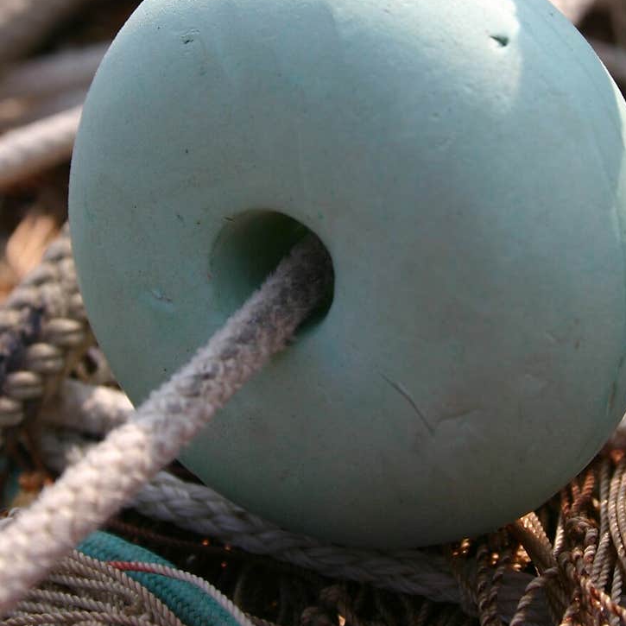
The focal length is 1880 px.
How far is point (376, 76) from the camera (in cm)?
30.2
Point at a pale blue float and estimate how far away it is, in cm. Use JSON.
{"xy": [401, 211], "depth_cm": 29.8}
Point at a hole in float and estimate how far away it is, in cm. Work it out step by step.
Position in the image: (257, 258)
Edge pixels: (211, 249), (334, 275)
Apparent size = sqrt((334 - 211)^2 + (275 - 249)^2) = 126 px
True size ≈ 2.2 cm
Distance = focal length * true size / apparent size = 1880 * 2.2 / 126 = 32.8 cm
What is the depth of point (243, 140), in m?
0.307
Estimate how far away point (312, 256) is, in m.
0.319
